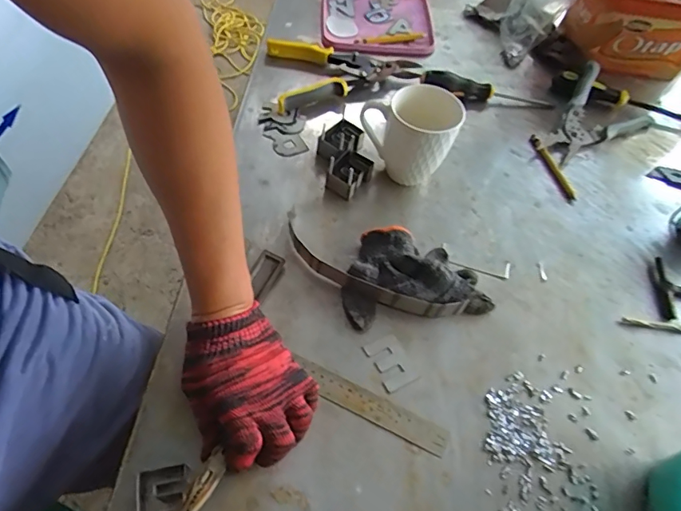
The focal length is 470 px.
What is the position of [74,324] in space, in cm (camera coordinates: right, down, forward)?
(-25.8, 6.7, 43.8)

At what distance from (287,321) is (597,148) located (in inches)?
20.77

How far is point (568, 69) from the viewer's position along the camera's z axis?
769mm

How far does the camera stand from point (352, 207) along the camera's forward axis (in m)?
0.597

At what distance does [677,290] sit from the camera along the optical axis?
57.4 cm

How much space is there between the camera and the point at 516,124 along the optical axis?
72.0cm

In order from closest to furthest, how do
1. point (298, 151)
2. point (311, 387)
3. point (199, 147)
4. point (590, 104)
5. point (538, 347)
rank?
point (199, 147) → point (311, 387) → point (538, 347) → point (298, 151) → point (590, 104)

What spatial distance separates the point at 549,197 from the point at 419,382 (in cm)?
32.8

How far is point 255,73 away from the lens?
0.703 m

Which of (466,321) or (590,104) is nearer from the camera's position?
(466,321)

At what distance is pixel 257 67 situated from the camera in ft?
2.315

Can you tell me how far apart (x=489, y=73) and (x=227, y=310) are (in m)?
0.601

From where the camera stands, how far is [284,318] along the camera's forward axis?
0.497 meters

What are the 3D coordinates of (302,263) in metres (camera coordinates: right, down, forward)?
(-0.045, 0.009, 0.539)

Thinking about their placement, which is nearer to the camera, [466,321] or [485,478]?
[485,478]

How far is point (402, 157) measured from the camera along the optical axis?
577 millimetres

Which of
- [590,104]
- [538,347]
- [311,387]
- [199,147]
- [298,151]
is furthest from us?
[590,104]

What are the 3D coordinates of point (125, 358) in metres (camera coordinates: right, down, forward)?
(-0.218, 0.104, 0.461)

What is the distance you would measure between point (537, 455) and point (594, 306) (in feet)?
0.642

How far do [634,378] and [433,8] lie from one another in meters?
0.667

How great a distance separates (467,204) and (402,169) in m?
0.095

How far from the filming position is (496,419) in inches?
18.35

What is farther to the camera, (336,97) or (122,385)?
(336,97)
